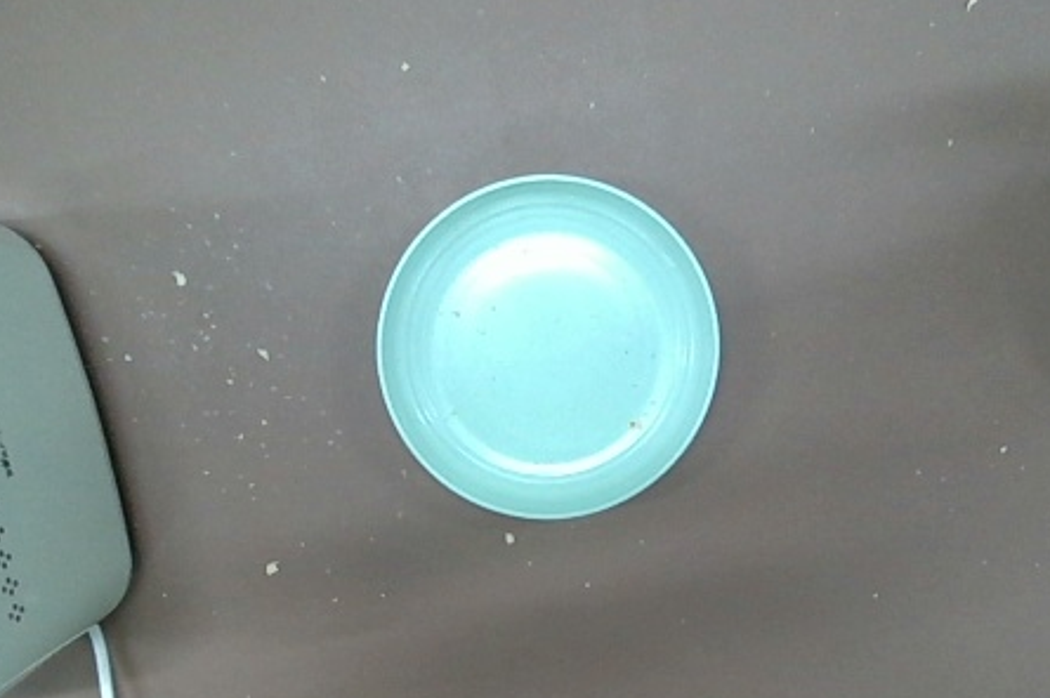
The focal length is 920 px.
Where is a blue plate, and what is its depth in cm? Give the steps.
Pixel: (548, 324)
Opposite edges: (548, 175), (548, 517)
Apparent size = 517 − 175 = 342 px
True size ≈ 20.0 cm
Distance = focal length × true size / apparent size = 920 × 20.0 / 342 = 53.8 cm
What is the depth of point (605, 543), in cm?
57.7
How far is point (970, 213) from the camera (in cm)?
54.0
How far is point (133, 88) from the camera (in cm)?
52.4
